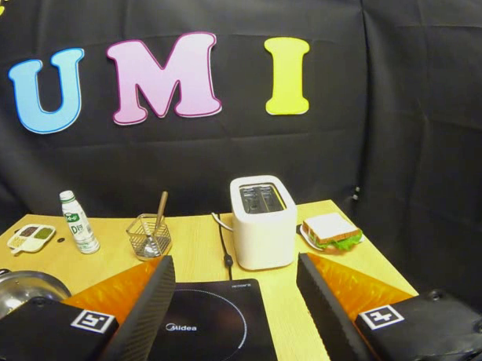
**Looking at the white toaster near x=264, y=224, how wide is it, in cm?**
12.7

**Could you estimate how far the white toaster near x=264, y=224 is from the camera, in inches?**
18.0

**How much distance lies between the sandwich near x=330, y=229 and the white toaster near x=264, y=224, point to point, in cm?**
20.6

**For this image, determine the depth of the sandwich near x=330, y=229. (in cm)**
54.5

